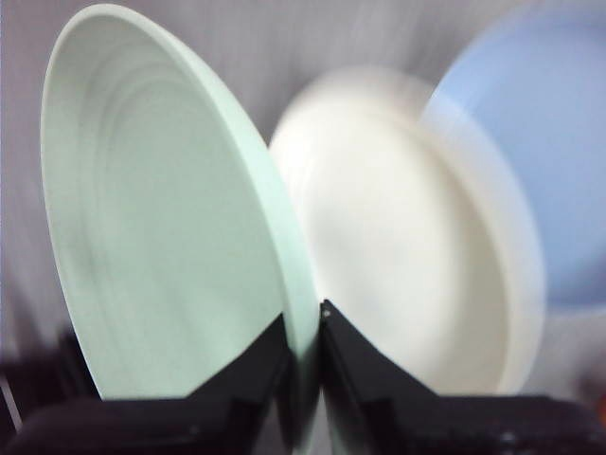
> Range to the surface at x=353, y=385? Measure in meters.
Roughly 0.085 m.
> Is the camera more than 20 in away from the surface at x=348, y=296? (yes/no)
No.
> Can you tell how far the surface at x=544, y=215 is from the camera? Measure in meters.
Roughly 0.318 m.
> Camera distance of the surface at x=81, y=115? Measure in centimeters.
Roughly 19.7 cm.
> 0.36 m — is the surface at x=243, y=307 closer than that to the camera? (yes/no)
Yes.
